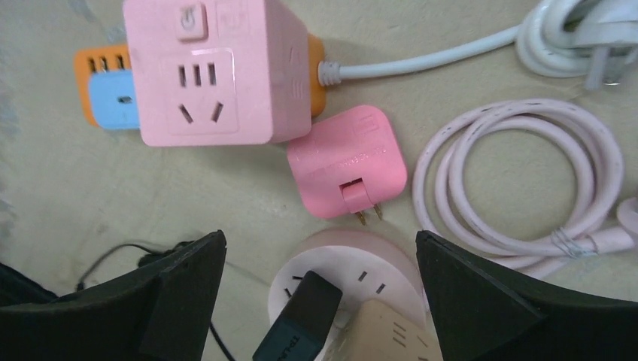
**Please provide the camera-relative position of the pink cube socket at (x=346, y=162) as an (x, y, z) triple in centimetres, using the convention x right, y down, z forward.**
(1.2, -1.3, 18.8)

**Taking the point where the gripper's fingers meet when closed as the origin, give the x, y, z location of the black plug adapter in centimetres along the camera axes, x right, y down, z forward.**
(-1.2, 4.6, 0.6)

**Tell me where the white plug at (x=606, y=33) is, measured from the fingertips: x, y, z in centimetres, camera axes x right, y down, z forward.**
(11.9, -8.9, -1.4)

